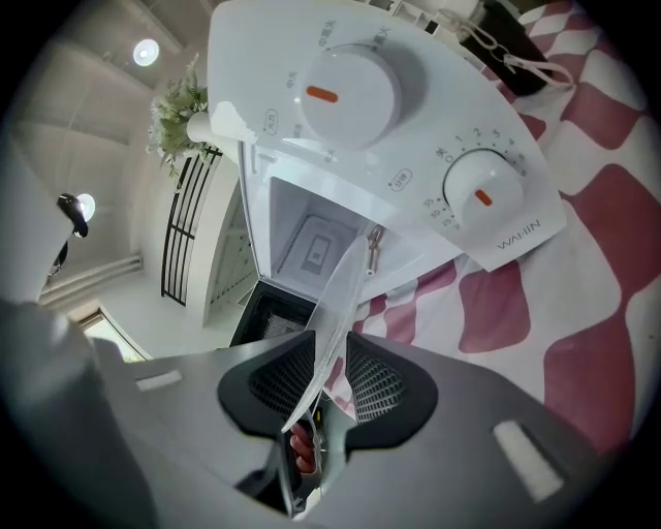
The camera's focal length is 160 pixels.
<question>Along the camera's optical axis, how much farther is point (244,298) than point (323,173), in cm?</question>
<answer>345.3 cm, approximately.</answer>
<question>From where the camera sits, does point (441,227) lie nearer than point (461,311)? (yes/no)</question>
<answer>yes</answer>
<question>Camera distance of point (226,324), in cm?</question>
<answer>258.9 cm.</answer>
